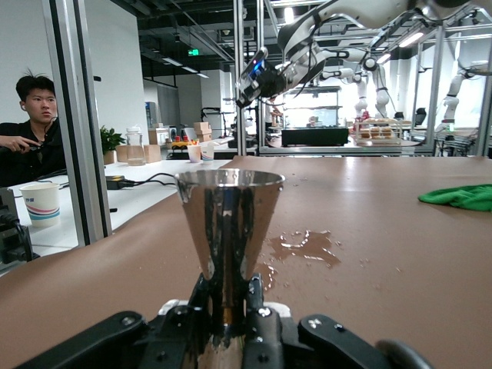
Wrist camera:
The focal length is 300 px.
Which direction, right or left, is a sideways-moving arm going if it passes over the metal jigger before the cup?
Left
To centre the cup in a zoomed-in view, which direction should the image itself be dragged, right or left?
Right
